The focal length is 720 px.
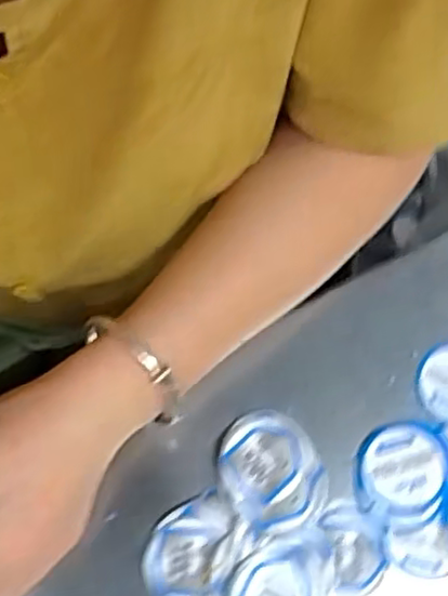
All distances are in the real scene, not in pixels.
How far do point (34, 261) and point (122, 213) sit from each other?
0.060 m

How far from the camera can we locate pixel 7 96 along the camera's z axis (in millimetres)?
304

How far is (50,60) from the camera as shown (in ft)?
0.962

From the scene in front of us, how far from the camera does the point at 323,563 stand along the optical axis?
38.5cm

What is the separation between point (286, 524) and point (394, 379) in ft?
0.362

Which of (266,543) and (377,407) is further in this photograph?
(377,407)

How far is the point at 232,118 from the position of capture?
307 millimetres

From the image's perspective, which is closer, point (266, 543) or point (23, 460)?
point (23, 460)

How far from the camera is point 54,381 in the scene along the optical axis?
324 mm

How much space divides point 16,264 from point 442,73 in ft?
0.697

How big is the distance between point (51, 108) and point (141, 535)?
0.225 meters

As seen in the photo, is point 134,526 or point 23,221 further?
point 134,526

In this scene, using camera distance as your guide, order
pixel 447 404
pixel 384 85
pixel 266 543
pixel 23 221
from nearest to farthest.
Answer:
pixel 384 85
pixel 23 221
pixel 266 543
pixel 447 404

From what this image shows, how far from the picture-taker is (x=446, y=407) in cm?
42.0

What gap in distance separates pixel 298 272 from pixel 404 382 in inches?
4.62

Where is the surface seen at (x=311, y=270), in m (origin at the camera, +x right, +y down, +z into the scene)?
(0.044, -0.013, 0.362)

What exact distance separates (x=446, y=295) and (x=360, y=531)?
0.153m

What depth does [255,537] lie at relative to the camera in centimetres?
37.9

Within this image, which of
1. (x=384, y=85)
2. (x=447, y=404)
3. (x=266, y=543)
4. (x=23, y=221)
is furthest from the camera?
(x=447, y=404)

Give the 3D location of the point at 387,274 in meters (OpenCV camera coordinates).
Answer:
(0.103, -0.014, 0.454)

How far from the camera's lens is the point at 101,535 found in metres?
0.382

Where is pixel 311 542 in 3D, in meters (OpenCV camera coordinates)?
(0.048, 0.135, 0.385)

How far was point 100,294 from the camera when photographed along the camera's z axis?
507mm
